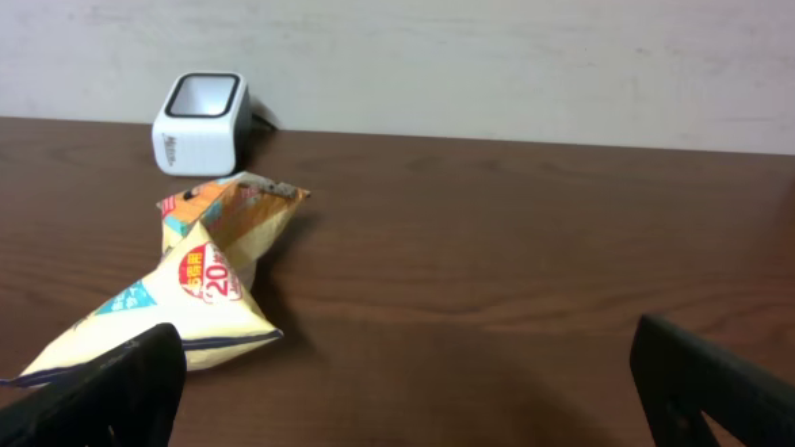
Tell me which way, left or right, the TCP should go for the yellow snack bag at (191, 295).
I'd say left.
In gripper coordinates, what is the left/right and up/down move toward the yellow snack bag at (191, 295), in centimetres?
Move 10.9 centimetres left and 6.9 centimetres down.
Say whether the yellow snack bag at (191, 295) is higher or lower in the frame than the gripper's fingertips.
In the frame, the yellow snack bag at (191, 295) appears higher than the gripper's fingertips.
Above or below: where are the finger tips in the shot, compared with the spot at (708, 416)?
In the shot, the finger tips are above the spot at (708, 416).
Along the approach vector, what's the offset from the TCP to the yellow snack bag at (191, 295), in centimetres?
11.5 centimetres along the approach axis.
